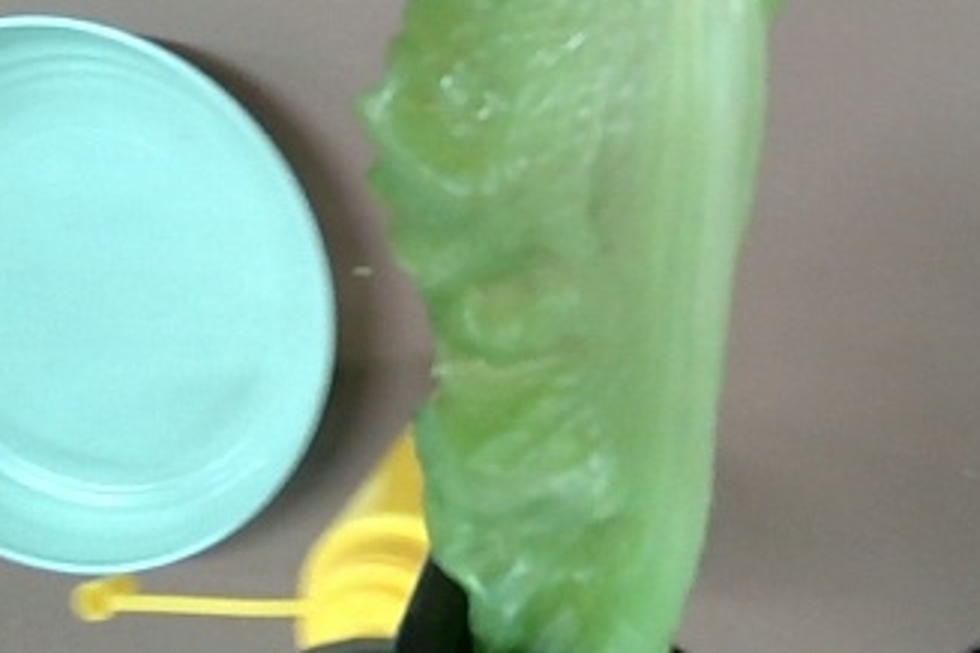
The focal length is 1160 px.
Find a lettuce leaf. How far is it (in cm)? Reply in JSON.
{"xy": [567, 109], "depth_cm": 11.7}
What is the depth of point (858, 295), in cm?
38.4
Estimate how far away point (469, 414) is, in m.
0.123
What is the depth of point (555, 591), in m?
0.121
